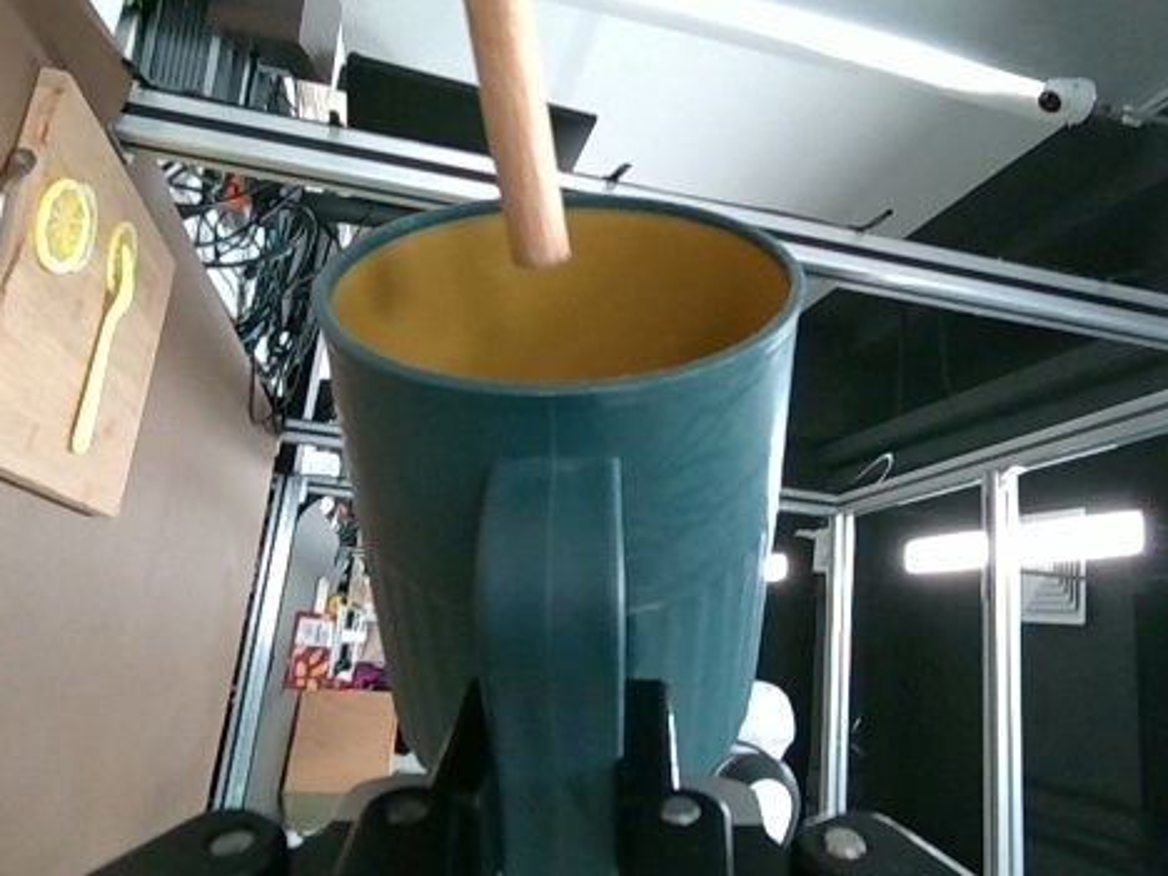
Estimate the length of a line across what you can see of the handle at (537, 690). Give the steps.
Actual span ≈ 1.8 cm
Opposite edges: (482, 690), (625, 690)
Span in pixels = 625 - 482 = 143 px
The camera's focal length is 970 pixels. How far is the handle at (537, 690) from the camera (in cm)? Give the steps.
Depth = focal length × actual span / span in pixels = 970 × 1.8 / 143 = 12.2 cm
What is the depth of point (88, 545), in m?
0.827
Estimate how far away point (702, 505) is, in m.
0.145
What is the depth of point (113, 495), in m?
0.820
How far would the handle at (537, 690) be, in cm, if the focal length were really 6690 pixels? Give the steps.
Depth = focal length × actual span / span in pixels = 6690 × 1.8 / 143 = 84.2 cm
